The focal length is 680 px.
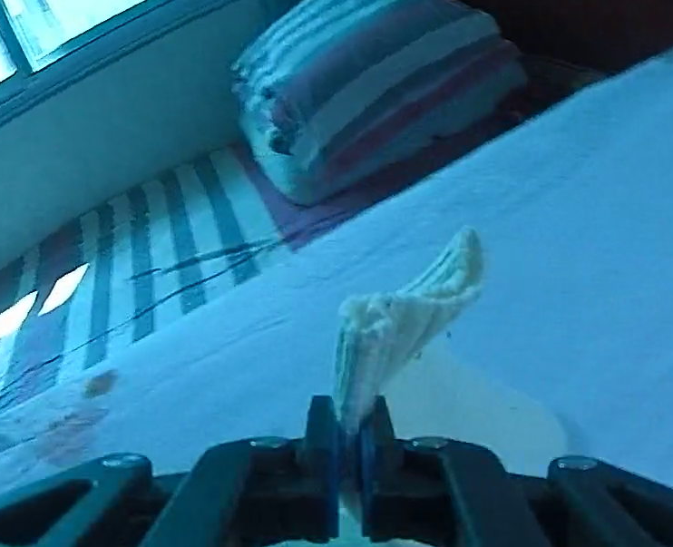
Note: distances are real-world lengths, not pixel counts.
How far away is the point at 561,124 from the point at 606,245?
0.511ft

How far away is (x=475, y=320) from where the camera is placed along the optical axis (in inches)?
12.98

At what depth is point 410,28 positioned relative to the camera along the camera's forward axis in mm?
1198

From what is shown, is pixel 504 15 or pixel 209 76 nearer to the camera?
pixel 504 15

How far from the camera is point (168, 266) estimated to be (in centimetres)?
134.0

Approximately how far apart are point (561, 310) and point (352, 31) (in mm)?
1042

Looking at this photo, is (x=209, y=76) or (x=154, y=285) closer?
(x=154, y=285)

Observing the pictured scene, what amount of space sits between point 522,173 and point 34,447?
36.2 centimetres

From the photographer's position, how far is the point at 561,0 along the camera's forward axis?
1222 millimetres

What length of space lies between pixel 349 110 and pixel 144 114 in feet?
2.825

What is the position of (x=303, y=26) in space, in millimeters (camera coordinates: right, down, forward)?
(-72, -525, 1380)

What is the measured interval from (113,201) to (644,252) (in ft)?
5.732

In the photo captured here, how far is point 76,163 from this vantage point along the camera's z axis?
5.978 ft

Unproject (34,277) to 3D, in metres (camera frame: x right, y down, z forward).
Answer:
(-0.791, 0.013, 1.652)

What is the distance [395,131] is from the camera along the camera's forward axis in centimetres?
122.3

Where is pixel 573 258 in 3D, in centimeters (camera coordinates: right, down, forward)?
(12.2, -0.7, 33.4)

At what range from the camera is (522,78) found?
125.4 cm

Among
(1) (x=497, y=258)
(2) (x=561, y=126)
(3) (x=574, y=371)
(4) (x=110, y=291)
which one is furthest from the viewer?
(4) (x=110, y=291)

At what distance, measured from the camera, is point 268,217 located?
134.0cm

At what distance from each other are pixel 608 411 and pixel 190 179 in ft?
5.331

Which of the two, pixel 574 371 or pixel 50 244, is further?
pixel 50 244

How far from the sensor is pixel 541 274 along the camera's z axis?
336mm

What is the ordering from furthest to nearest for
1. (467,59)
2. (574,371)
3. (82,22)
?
(82,22) → (467,59) → (574,371)
